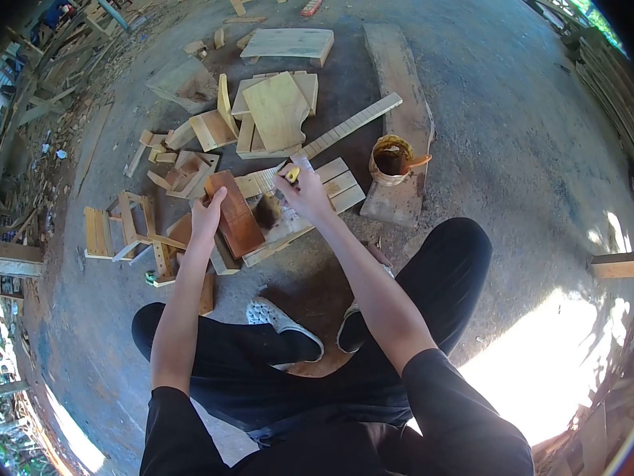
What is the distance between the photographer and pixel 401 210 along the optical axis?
0.69 meters

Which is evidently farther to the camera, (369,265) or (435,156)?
(435,156)

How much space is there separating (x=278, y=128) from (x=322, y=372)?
0.83 m

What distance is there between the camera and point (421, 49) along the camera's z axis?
804mm

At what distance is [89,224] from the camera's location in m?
0.60

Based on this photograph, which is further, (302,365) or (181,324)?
(302,365)

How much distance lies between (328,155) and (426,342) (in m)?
0.65

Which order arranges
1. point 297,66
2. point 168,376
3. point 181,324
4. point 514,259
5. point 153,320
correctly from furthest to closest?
point 297,66 > point 514,259 > point 153,320 > point 181,324 > point 168,376

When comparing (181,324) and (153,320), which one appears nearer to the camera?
(181,324)

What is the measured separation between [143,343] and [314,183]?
1.645ft

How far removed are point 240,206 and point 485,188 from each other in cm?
83.5

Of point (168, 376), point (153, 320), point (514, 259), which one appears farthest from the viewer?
point (514, 259)

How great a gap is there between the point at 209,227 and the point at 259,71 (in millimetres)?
834

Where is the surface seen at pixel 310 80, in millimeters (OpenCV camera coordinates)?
(-19, -574, 757)

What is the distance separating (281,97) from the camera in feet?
2.47

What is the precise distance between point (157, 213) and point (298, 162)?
65.2cm

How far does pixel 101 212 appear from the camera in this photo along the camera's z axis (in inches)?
27.22

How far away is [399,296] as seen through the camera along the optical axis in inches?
14.29

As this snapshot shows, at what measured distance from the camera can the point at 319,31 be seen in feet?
2.53

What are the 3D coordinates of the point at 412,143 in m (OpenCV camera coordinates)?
(0.310, -0.304, 0.704)

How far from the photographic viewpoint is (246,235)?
1.702 ft

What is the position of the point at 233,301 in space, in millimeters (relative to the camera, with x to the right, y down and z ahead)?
(-288, 221, 791)

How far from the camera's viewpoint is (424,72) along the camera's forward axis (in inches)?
31.38
